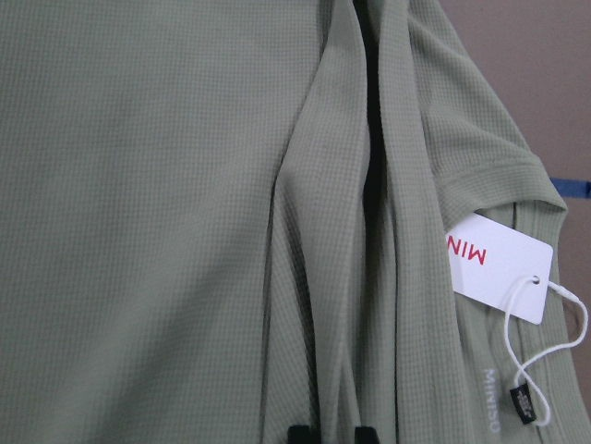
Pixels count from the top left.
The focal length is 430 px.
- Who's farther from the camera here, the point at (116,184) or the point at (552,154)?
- I'd go with the point at (552,154).
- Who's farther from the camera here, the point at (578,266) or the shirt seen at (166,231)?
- I'd go with the point at (578,266).
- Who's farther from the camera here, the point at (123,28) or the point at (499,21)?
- I'd go with the point at (499,21).
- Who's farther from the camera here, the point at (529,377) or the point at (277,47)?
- I'd go with the point at (277,47).
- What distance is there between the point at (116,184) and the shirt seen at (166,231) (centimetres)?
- 3.0 centimeters
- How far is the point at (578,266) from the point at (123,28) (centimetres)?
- approx 25.0 centimeters
